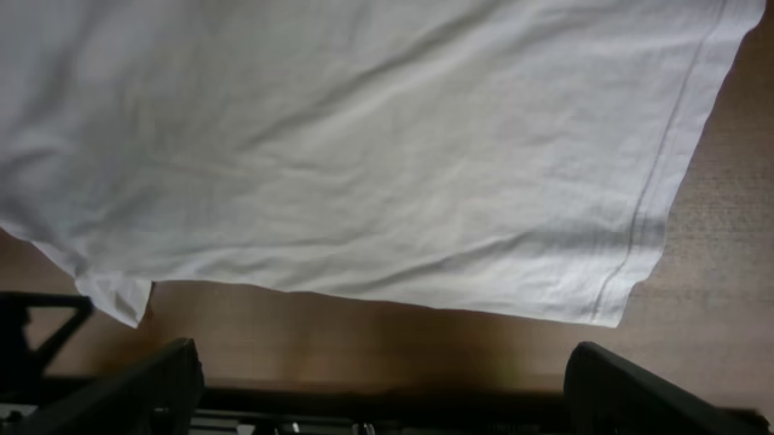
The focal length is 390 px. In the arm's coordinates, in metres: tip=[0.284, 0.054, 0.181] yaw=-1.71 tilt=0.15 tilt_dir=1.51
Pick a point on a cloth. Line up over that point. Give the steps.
Cloth: pixel (406, 151)
Going straight down, the gripper lands at: (428, 148)
Offset right in the picture ≈ -0.015 m
Offset up in the picture ≈ -0.003 m
Picture right, in the arm's axes = (cos(yaw), sin(yaw)) = (cos(-1.71), sin(-1.71)) = (-0.139, -0.990)
Picture up, in the arm's axes = (-sin(yaw), cos(yaw)) = (0.990, -0.139)
Move = offset right * picture right + offset up * picture up = -0.015 * (-0.139, -0.990) + (-0.003) * (0.990, -0.139) = (-0.001, 0.015) m
Target = tip + move = (0.284, 0.054) + (-0.001, 0.015) = (0.283, 0.069) m
Distance to move = sqrt((-0.001)^2 + 0.015^2) = 0.015 m
Lined up to begin with (within 0.02 m)? 0.015 < 0.02, so yes
